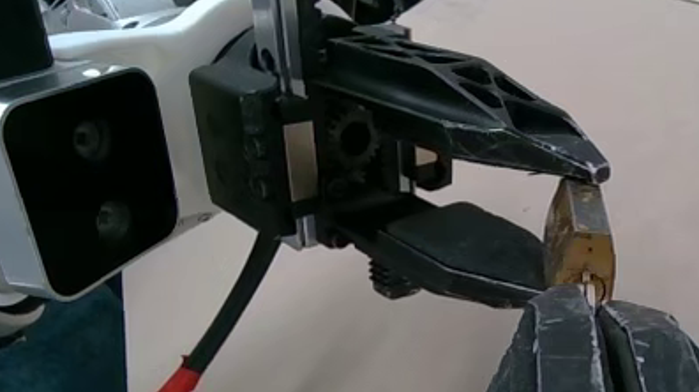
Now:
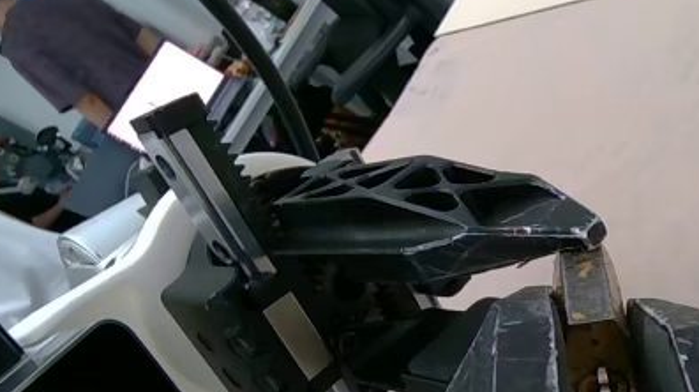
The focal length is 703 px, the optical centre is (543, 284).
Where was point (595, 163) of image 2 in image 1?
hidden
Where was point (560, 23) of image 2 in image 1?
[609, 2]
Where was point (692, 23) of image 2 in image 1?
out of view
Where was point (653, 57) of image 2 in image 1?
[685, 71]
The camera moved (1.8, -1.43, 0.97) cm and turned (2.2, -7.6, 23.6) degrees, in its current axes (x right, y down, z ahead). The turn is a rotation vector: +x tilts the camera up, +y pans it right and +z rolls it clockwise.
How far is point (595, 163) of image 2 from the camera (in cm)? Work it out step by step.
Match in image 1: hidden, so can't triangulate
Estimated depth ≈ 34.7 cm
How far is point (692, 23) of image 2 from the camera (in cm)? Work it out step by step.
Match in image 1: out of view, so can't triangulate
Estimated depth ≈ 34.5 cm
